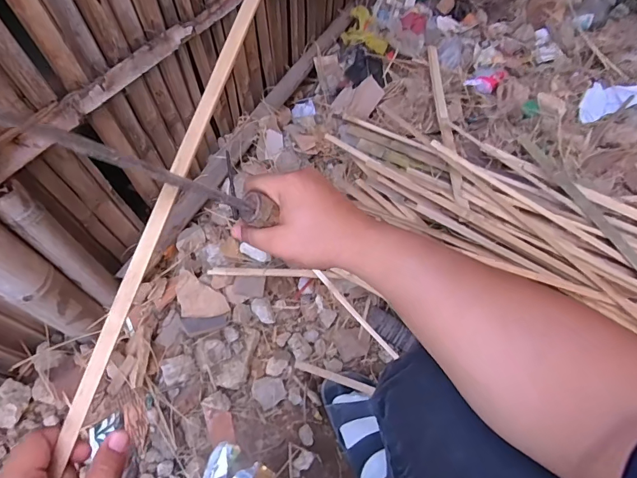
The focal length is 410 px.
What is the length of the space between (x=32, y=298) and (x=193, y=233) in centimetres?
29.4

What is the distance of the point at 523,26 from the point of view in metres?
1.122

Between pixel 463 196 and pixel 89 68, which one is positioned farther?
pixel 463 196

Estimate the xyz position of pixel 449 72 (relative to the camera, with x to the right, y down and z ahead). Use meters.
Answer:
(0.321, -0.416, 1.053)

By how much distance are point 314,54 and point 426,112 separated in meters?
0.321

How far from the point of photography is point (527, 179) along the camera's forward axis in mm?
878

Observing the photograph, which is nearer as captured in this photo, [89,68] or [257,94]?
[89,68]

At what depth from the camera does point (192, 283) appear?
0.737 m

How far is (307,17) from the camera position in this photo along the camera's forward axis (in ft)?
3.329

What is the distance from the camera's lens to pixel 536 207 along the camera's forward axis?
0.840 meters

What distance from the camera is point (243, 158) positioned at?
2.975ft

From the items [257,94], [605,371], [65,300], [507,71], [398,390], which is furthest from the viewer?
[507,71]

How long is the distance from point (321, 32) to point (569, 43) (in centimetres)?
63.7

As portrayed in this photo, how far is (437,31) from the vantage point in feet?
3.705

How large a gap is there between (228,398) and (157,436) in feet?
0.416

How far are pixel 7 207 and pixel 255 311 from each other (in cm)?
43.3

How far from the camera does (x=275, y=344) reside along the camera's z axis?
76.9 centimetres

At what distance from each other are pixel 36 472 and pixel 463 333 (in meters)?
0.304

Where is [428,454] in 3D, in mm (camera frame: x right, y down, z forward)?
(92, 183, 365)

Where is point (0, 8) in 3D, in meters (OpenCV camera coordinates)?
(-0.351, -0.254, 0.417)

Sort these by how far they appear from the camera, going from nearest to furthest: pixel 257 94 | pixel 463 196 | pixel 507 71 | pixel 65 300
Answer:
pixel 65 300 → pixel 463 196 → pixel 257 94 → pixel 507 71

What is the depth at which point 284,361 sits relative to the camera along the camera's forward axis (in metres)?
0.755

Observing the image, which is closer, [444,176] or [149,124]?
[149,124]
